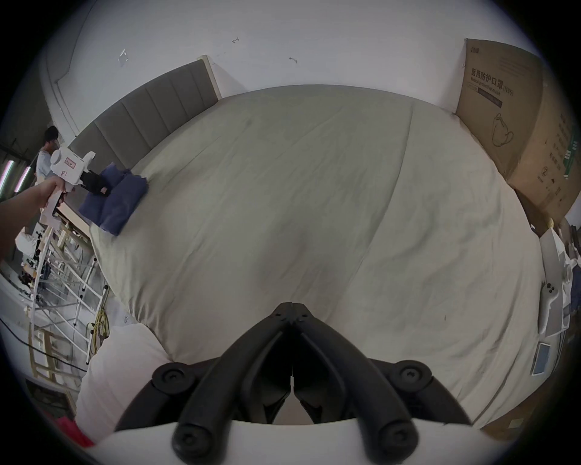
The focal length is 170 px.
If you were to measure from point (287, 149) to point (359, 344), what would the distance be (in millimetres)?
354

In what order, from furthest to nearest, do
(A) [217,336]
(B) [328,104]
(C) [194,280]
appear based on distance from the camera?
(B) [328,104] → (C) [194,280] → (A) [217,336]

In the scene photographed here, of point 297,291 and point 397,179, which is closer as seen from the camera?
point 297,291

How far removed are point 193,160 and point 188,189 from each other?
0.14 meters

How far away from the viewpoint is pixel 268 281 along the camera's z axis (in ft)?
0.64

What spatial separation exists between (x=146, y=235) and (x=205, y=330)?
248 mm

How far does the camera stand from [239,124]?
478 millimetres

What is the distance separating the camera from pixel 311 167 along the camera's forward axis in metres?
0.29

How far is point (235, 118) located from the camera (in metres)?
0.53

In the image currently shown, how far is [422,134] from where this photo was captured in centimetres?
32.6

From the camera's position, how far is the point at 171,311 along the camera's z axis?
7.55 inches

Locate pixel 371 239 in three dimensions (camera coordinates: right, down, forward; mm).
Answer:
(103, 8, 202)

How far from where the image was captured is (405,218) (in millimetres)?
209

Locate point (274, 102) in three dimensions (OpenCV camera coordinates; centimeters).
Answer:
(-6.2, -52.9, 56.9)

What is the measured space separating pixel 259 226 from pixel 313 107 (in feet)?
1.59

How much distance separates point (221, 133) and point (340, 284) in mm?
550

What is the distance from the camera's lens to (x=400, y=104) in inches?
18.53

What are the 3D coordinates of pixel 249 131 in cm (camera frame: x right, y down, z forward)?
(-11.5, -28.4, 42.3)

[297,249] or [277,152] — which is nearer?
[297,249]

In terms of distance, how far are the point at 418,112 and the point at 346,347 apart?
0.78 meters

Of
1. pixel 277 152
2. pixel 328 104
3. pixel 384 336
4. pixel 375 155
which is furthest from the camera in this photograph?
pixel 328 104

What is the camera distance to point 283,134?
0.38m

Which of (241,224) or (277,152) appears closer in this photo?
(241,224)
